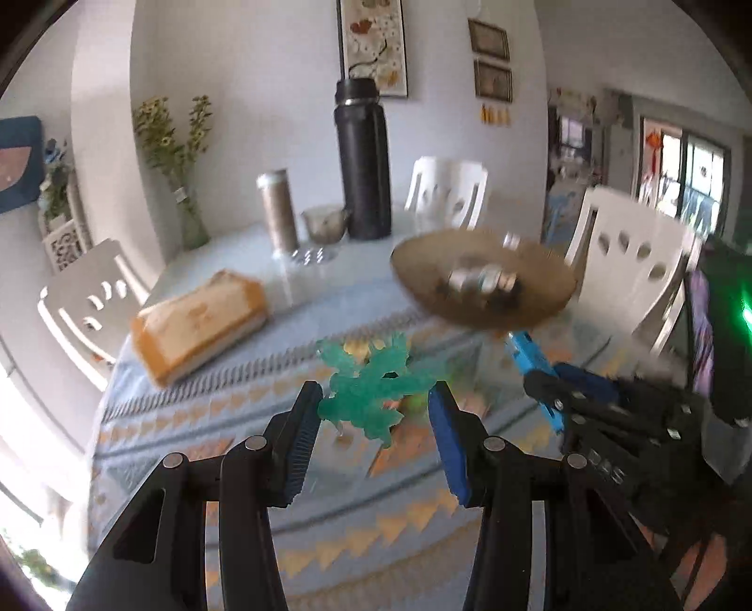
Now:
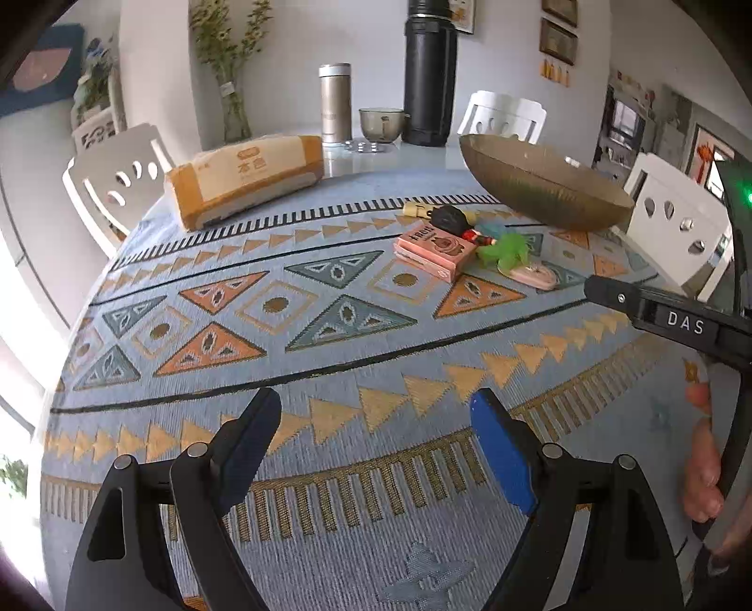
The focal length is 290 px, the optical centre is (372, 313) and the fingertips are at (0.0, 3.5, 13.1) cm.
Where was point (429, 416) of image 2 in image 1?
[364, 557]
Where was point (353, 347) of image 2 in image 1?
[306, 508]
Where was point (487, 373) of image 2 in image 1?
[409, 522]
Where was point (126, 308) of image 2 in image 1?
[127, 466]
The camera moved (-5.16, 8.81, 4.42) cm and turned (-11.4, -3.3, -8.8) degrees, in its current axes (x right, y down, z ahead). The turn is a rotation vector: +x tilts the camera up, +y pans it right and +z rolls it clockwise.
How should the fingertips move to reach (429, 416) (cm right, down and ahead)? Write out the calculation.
Same point in image 1: (364, 557)
Lens distortion: too large to triangulate
Depth ≈ 14.4 cm
Right of the camera ≈ 3.0 cm
Down from the camera ≈ 5.4 cm
Offset = (right, down, depth) - fingertips = (3.0, 5.4, 14.4) - (0.0, 3.5, 13.1) = (3.0, 1.9, 1.3) cm
Would closing now pinch that exact spot? no
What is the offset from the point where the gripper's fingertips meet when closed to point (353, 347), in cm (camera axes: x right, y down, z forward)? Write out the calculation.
Same point in image 1: (306, 508)
Lens distortion: too large to triangulate
Depth ≈ 17.7 cm
Right of the camera = (x - centre x) · depth / focal length = (353 - 372) · 17.7 / 290 = -1.2 cm
Down from the camera = (y - centre y) · depth / focal length = (347 - 313) · 17.7 / 290 = 2.1 cm
Offset = (right, down, depth) - fingertips = (-1.2, 2.1, 17.7) - (0.0, 3.5, 13.1) = (-1.2, -1.4, 4.6) cm
Would closing now pinch that exact spot? no
